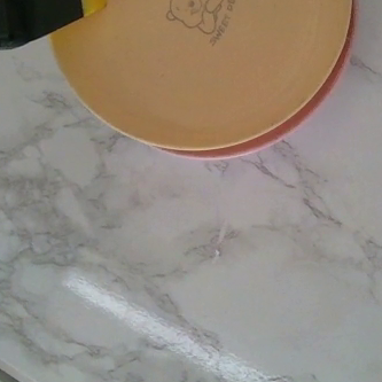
**Question:** Should the hand be moved left or right to match up with the yellow plate located at <217, 44>?
**Answer:** right

**Question:** How much more forward travel do the fingers need to be level with the pink plate located at <304, 115>?
**Answer:** around 19.5 cm

**Question:** Relative to where the hand is now, is the pink plate located at <304, 115> left or right?
**Answer:** right

**Question:** Is the gripper going to be short of the yellow plate located at <217, 44> even after moving 50 cm in the direction it points?
**Answer:** no

